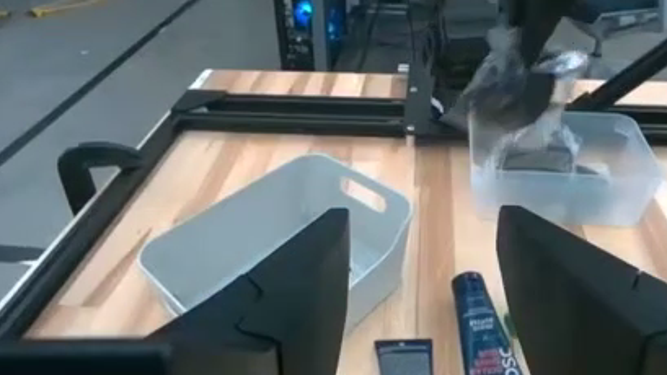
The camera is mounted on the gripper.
> From the camera's perspective on the wrist, up or down to point at the tube @ <405, 356>?
In the picture, down.
> From the camera's perspective on the wrist, up or down to point at the pale grey bin @ <209, 250>?
In the picture, down.
> Would the tube @ <405, 356> remain out ahead of the end effector after it moves 40 cm forward?
no
> Is the pale grey bin @ <209, 250> right of the gripper or left of it?
Left for the pale grey bin @ <209, 250>.
> How far ahead, along the approach direction, is the pale grey bin @ <209, 250> from the gripper fingers?
About 30.3 cm.
